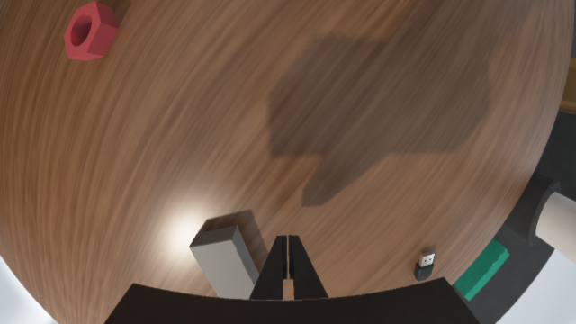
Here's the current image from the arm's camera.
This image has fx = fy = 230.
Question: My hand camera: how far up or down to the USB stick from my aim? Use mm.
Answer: Offset is 50mm down.

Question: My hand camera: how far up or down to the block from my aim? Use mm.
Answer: Offset is 21mm down.

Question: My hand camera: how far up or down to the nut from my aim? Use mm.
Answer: Offset is 133mm up.

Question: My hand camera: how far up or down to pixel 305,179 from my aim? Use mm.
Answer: Offset is 31mm up.

